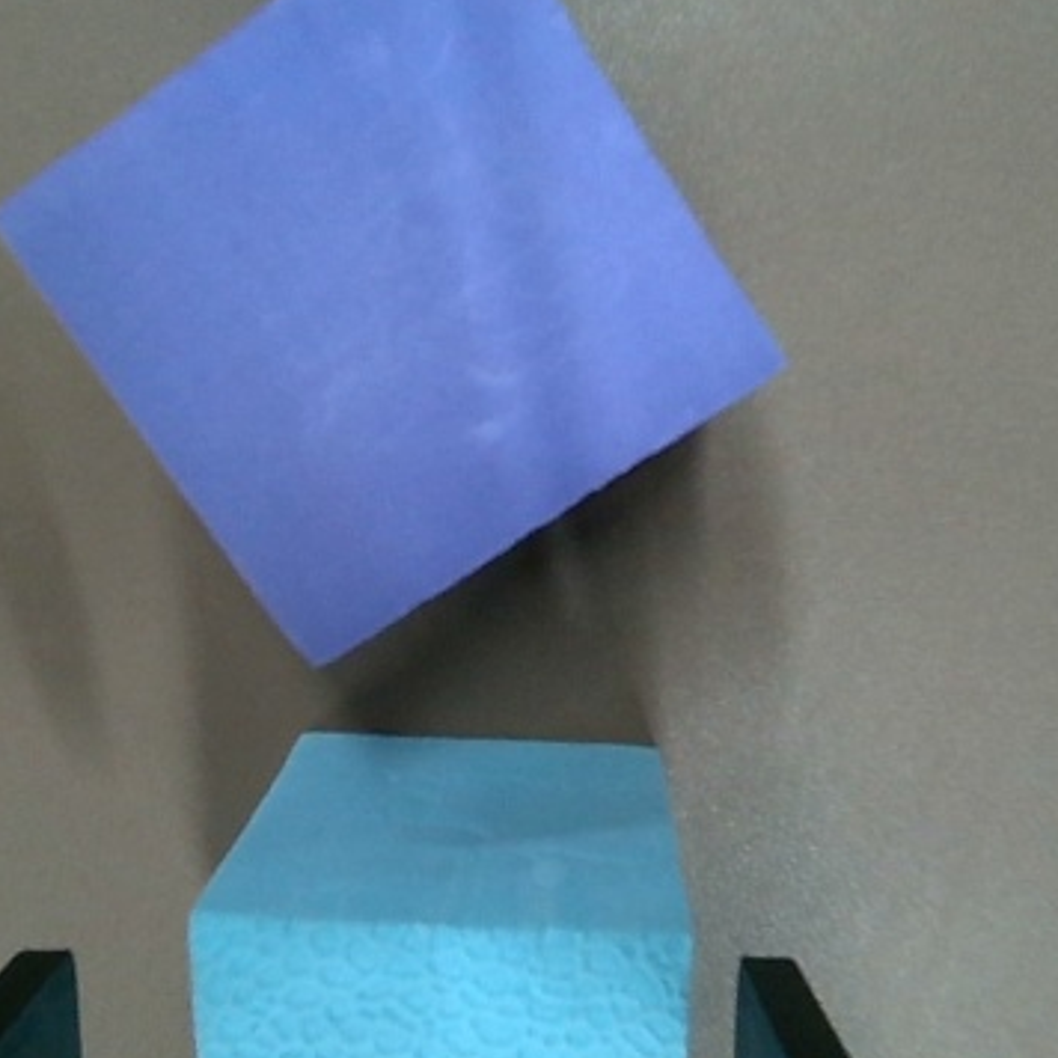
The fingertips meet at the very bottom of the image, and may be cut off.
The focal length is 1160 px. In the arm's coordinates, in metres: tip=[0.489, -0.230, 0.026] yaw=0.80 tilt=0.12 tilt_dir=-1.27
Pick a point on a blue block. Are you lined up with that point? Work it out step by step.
Blue block: at (447, 946)
Going straight down, the gripper lands at: (406, 1024)
Offset right in the image: about 0.009 m
Offset up in the image: about 0.027 m
Image right, in the arm's axes = (cos(yaw), sin(yaw)) = (cos(0.80), sin(0.80)) = (0.697, 0.717)
Image up, in the arm's axes = (-sin(yaw), cos(yaw)) = (-0.717, 0.697)
Move = offset right * image right + offset up * image up = 0.009 * (0.697, 0.717) + 0.027 * (-0.717, 0.697) = (-0.013, 0.025) m
New position = tip + move = (0.489, -0.230) + (-0.013, 0.025) = (0.476, -0.205) m
Distance to move = sqrt((-0.013)^2 + 0.025^2) = 0.028 m
Lined up (within 0.02 m)? 0.028 >= 0.02, so no
